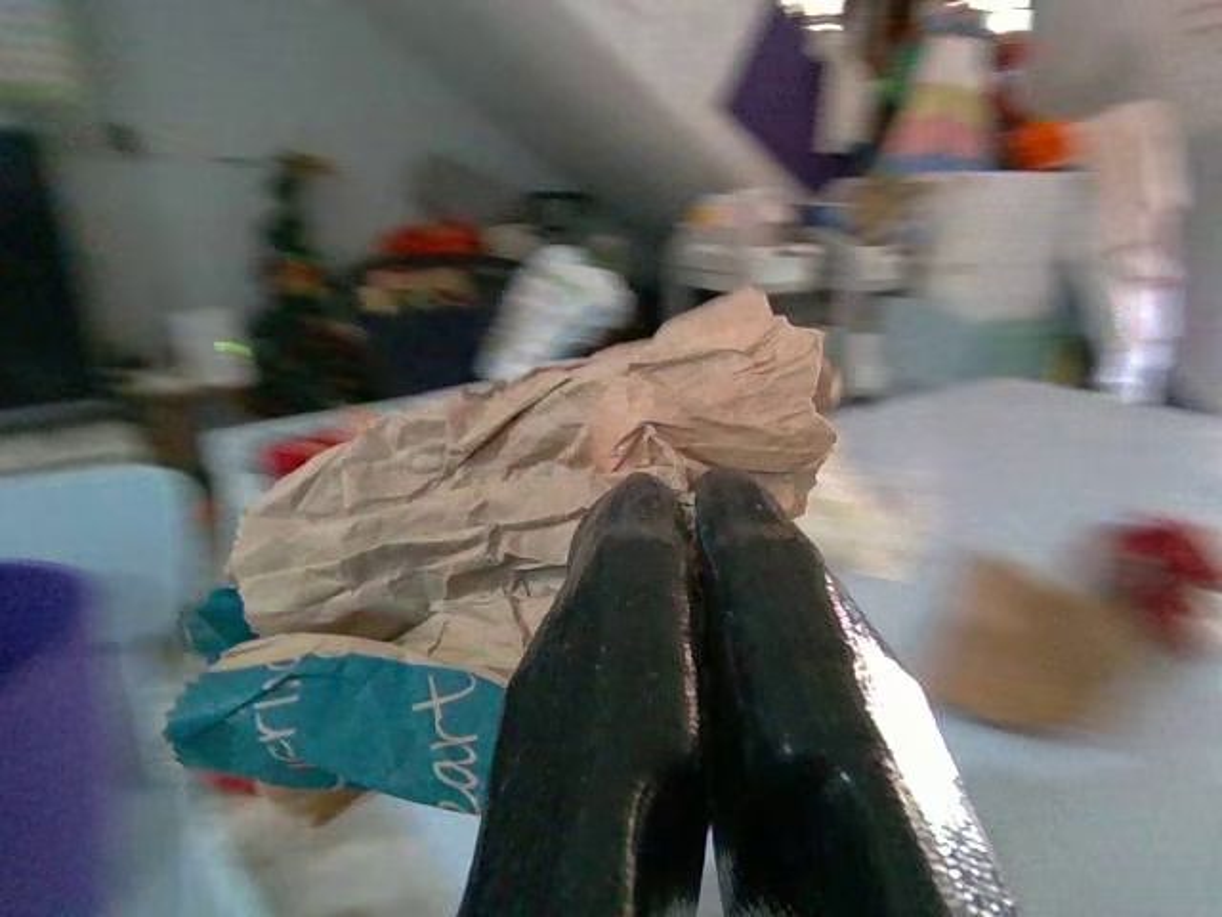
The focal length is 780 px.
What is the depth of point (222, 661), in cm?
12.0
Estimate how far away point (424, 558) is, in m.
0.126
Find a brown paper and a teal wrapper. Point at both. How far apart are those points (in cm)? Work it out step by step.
Brown paper: at (556, 478), depth ≈ 12.8 cm
Teal wrapper: at (325, 715), depth ≈ 11.2 cm
Offset in the image plane ≈ 4.7 cm
Depth offset = 12.8 - 11.2 = 1.6 cm
Straight-line distance = √(offset in the image plane² + depth offset²) = √(4.7² + 1.6²) = 5.0 cm
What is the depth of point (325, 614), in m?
0.125
